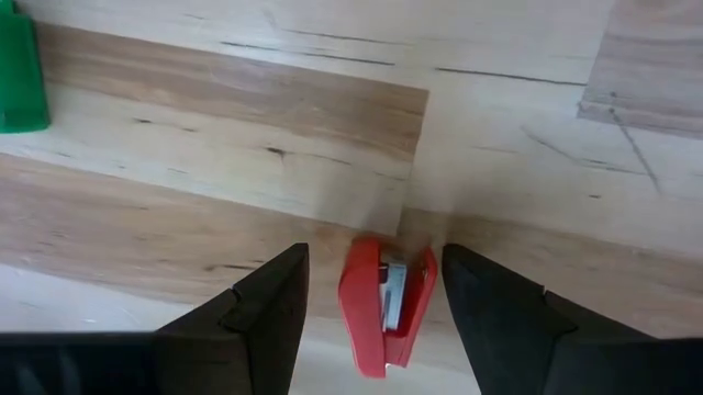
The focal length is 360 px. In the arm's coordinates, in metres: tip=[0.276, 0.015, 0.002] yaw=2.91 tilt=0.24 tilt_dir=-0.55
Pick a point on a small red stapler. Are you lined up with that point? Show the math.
Small red stapler: pixel (385, 305)
Where the gripper would land: (387, 262)
Gap right in the image ≈ 0.002 m
Gap up in the image ≈ -0.008 m
Image right, in the arm's axes = (cos(yaw), sin(yaw)) = (cos(2.91), sin(2.91)) = (-0.973, 0.230)
Image up, in the arm's axes = (-sin(yaw), cos(yaw)) = (-0.230, -0.973)
Move = gap right × image right + gap up × image up = 0.002 × (-0.973, 0.230) + (-0.008) × (-0.230, -0.973) = (0.000, 0.008) m
New position = tip + move = (0.276, 0.015) + (0.000, 0.008) = (0.276, 0.023) m
Distance to move = √(0.000² + 0.008²) = 0.008 m
Lined up (within 0.02 m)? 0.008 < 0.02, so yes
